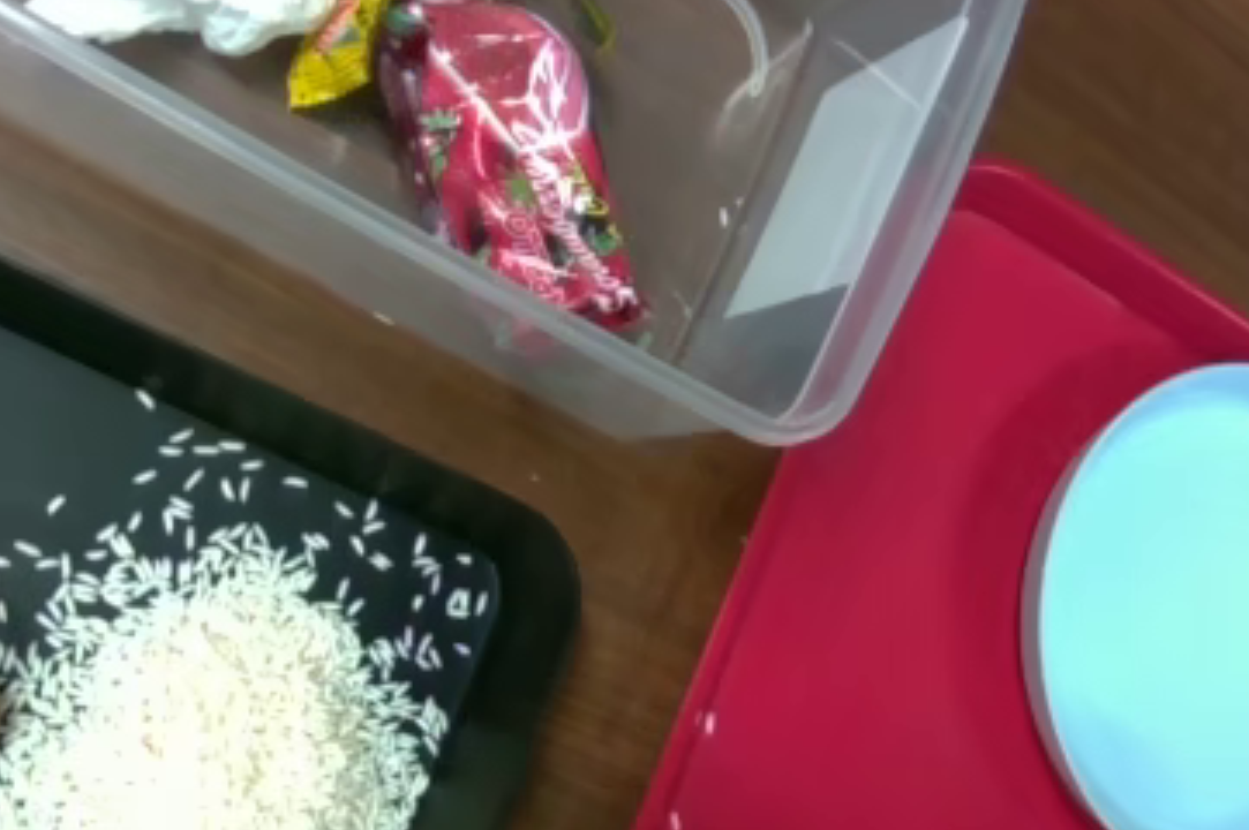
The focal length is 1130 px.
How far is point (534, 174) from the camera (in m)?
0.306
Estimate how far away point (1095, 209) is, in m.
0.403
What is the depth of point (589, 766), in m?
0.338
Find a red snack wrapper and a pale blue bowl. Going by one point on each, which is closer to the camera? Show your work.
Red snack wrapper: pixel (482, 77), depth ≈ 29.8 cm
Pale blue bowl: pixel (1236, 572), depth ≈ 41.0 cm
Comparison: 29.8 < 41.0
Answer: red snack wrapper
